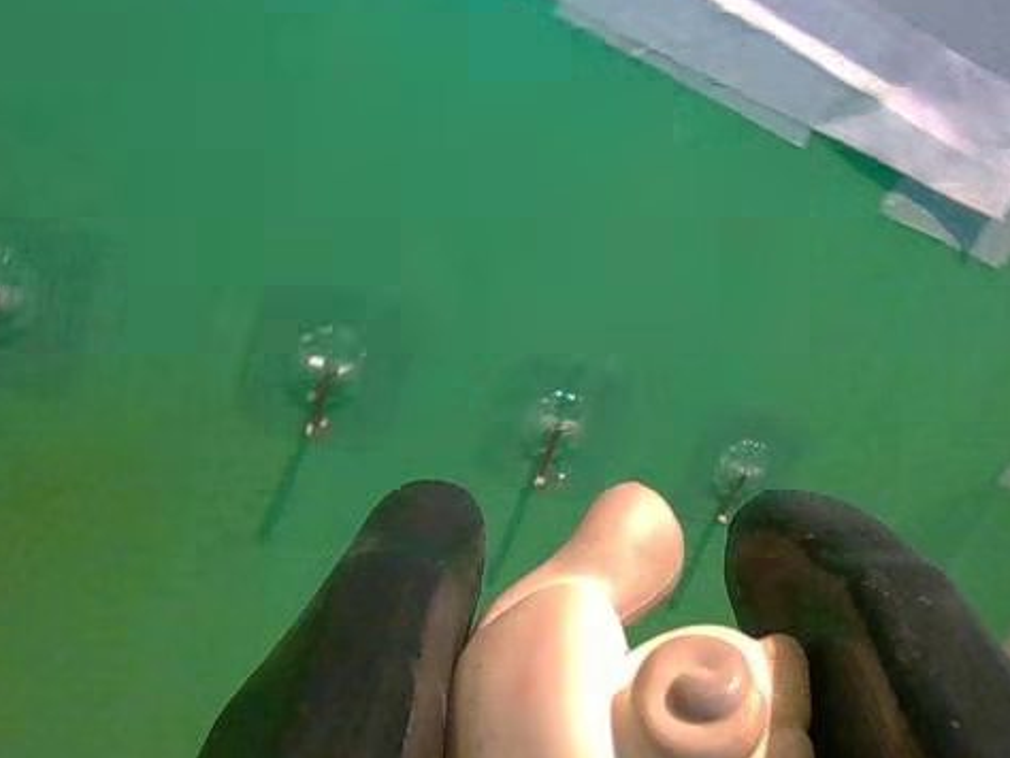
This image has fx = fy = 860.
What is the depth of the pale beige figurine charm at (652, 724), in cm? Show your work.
Real span ≈ 3.0 cm
Opposite edges: (452, 724), (806, 724)
Span in the image = 806 − 452 = 354 px
Distance from the camera = focal length × real span / span in the image = 860 × 3.0 / 354 = 7.3 cm
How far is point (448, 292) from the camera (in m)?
0.298
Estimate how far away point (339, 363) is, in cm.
29.7
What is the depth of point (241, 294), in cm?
27.7
